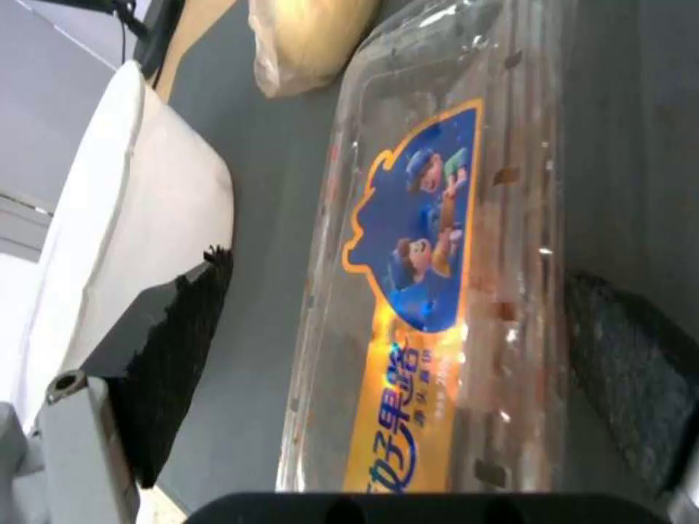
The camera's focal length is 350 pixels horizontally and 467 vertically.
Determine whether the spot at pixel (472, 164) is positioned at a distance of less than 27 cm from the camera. Yes
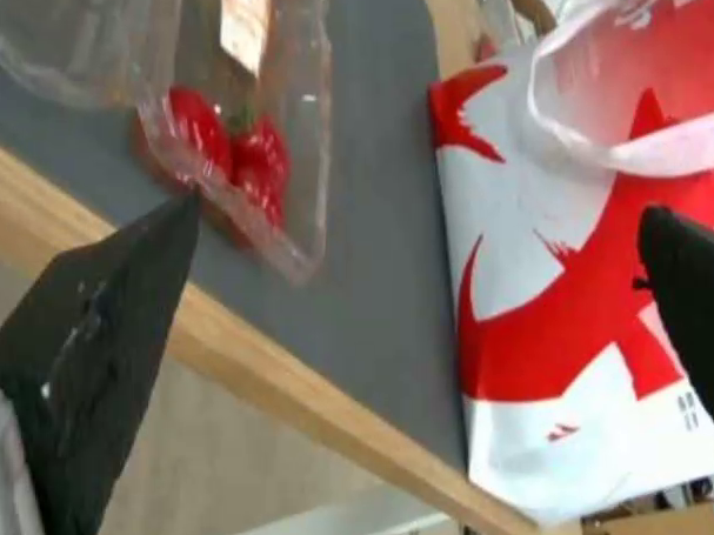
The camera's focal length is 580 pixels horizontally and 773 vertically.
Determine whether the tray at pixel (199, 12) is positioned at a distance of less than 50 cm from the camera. Yes
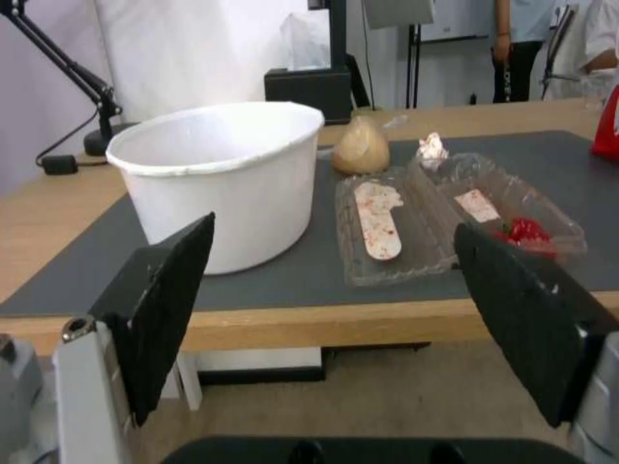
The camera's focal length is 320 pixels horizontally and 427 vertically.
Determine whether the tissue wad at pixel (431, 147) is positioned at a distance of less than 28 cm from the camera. No
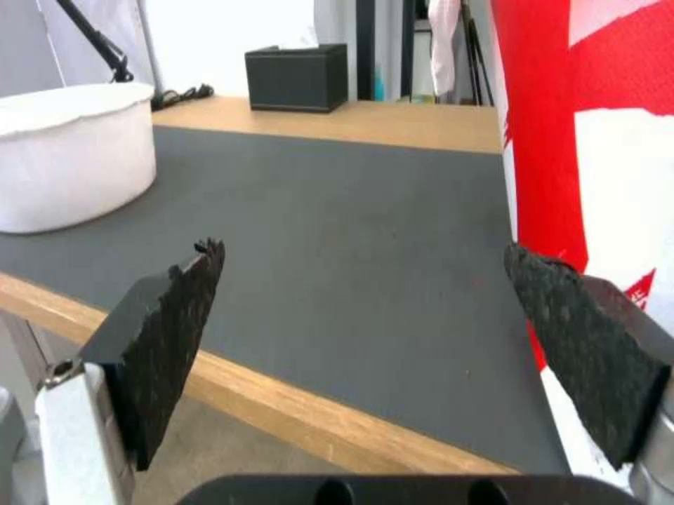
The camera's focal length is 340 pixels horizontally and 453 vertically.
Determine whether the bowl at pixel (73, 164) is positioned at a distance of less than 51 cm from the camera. Yes
